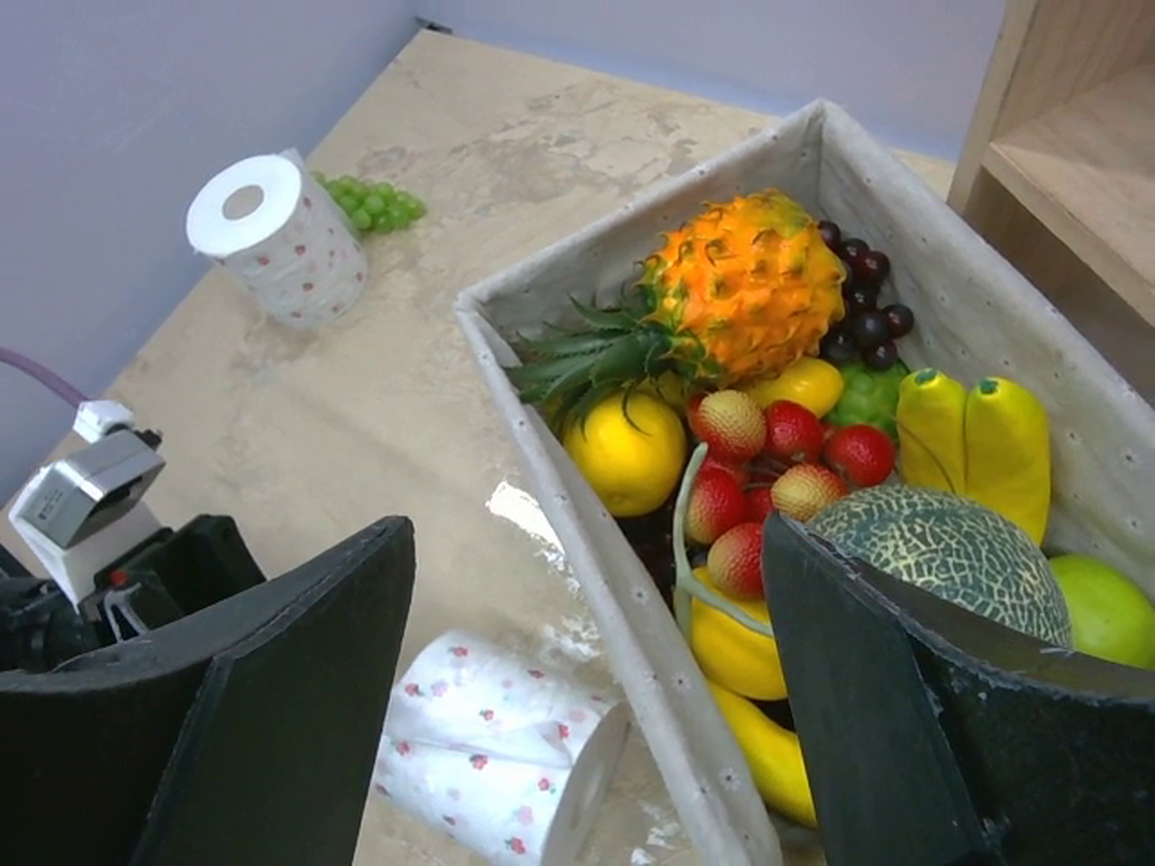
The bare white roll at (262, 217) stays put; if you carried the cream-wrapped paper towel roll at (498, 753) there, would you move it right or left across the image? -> left
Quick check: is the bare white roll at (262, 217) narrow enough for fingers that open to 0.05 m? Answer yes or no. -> no
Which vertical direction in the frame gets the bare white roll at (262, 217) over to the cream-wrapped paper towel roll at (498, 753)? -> down
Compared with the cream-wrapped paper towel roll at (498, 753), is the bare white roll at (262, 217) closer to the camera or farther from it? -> farther
